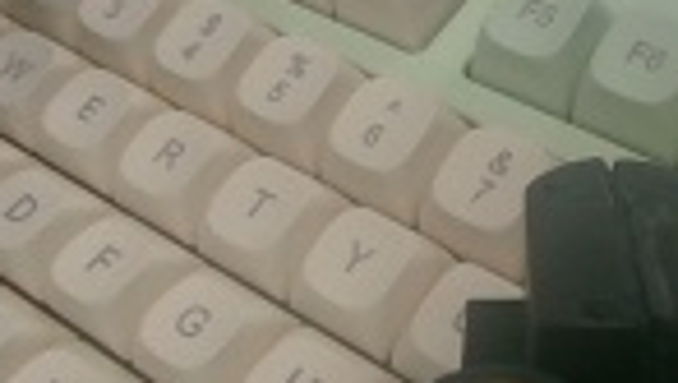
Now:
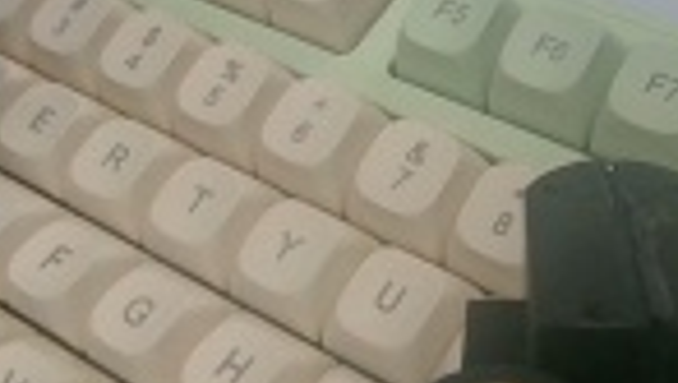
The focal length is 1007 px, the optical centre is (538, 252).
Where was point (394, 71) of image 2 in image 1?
[471, 74]
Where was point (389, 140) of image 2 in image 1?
[469, 149]
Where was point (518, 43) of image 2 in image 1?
[610, 51]
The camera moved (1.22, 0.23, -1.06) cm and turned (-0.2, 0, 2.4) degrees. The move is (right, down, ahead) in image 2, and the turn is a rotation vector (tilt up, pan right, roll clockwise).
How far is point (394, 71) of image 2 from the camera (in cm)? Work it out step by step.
In image 1: (471, 74)
Lens distortion: small
Corrected for the turn = (471, 74) rotated by (0.2, 0, -2.4) degrees = (463, 73)
Parallax in x = 463 − 394 = 69 px
Pixels from centre = 463 − 538 = -75 px
Depth = (focal length × move right − pixels from centre × move ahead) ÷ parallax = (1007 × 1.22 − (-75) × (-1.06)) ÷ 69 = (1228.54 − 79.5) ÷ 69 = 1149.04 ÷ 69 = 16.7 cm
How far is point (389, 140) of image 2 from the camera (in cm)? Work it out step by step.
In image 1: (469, 149)
Lens distortion: small
Corrected for the turn = (469, 149) rotated by (0.2, 0, -2.4) degrees = (465, 148)
Parallax in x = 465 − 389 = 76 px
Pixels from centre = 465 − 538 = -73 px
Depth = (focal length × move right − pixels from centre × move ahead) ÷ parallax = (1007 × 1.22 − (-73) × (-1.06)) ÷ 76 = (1228.54 − 77.38) ÷ 76 = 1151.16 ÷ 76 = 15.1 cm
